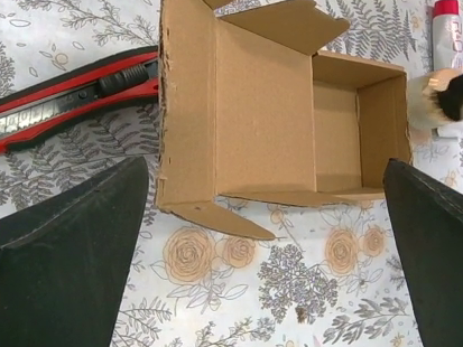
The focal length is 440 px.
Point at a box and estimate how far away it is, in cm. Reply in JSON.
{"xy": [280, 121], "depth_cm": 28.3}
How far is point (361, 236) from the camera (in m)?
0.408
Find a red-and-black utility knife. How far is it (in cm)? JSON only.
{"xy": [14, 123], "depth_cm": 25.0}
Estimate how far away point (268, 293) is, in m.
0.344
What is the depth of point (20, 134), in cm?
25.0
